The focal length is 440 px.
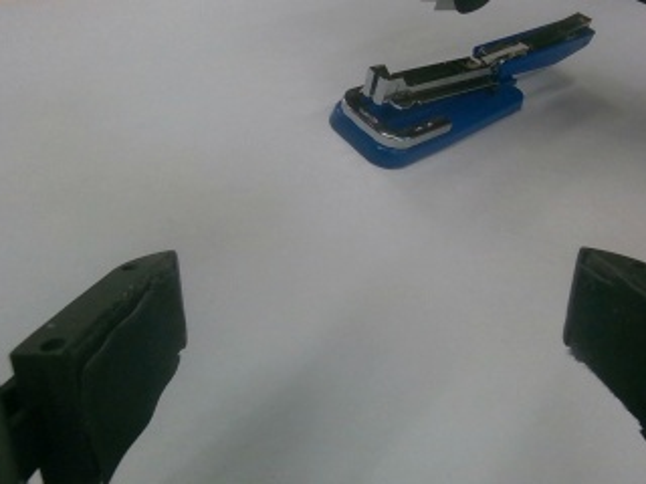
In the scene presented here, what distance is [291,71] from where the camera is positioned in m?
0.29

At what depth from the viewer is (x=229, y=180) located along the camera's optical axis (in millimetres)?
216

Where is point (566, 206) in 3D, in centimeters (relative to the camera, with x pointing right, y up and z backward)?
(13.4, 1.9, -23.8)

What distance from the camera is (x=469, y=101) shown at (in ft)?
0.88

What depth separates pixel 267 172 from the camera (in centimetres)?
22.3

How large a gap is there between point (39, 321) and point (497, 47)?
0.957 ft

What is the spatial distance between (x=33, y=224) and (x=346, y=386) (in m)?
0.14

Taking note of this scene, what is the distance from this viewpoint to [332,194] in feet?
0.72

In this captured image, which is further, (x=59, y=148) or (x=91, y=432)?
(x=59, y=148)

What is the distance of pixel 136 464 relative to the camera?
0.13 m

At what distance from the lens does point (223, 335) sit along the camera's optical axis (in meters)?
0.16

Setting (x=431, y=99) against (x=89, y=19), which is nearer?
(x=431, y=99)

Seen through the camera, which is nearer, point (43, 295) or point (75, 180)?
point (43, 295)

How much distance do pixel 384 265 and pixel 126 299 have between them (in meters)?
0.14

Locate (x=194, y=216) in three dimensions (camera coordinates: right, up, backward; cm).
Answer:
(-5.8, 1.1, -19.8)

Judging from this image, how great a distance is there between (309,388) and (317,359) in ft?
0.04

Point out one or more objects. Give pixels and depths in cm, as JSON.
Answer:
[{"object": "chrome magazine", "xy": [428, 83], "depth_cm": 24.3}]

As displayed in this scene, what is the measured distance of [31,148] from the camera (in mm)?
212
